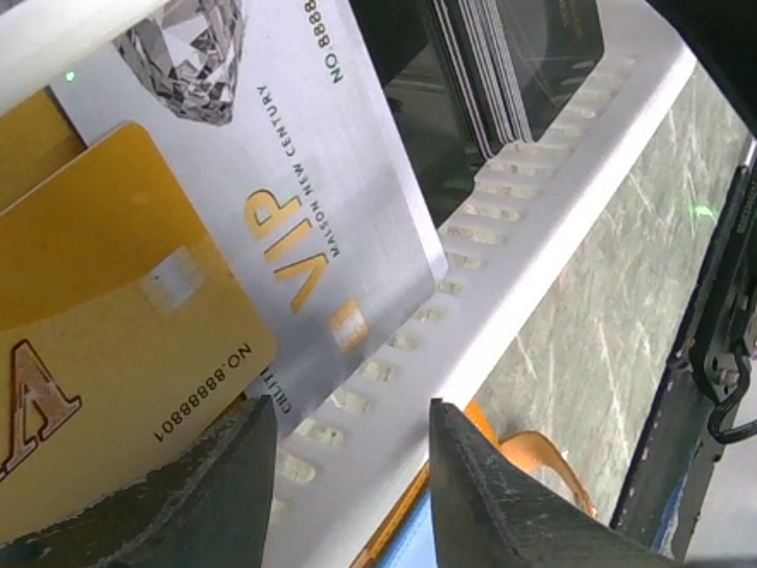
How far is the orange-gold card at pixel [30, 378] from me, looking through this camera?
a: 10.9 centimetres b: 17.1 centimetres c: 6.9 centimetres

a

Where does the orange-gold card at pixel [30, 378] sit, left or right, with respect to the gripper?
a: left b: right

a

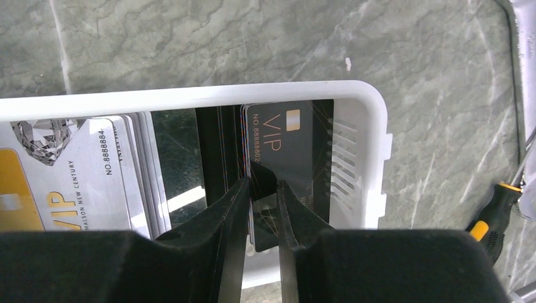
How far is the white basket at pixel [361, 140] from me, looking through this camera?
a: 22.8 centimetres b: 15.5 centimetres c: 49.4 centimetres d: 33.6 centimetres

b

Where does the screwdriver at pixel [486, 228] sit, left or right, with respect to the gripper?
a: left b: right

b

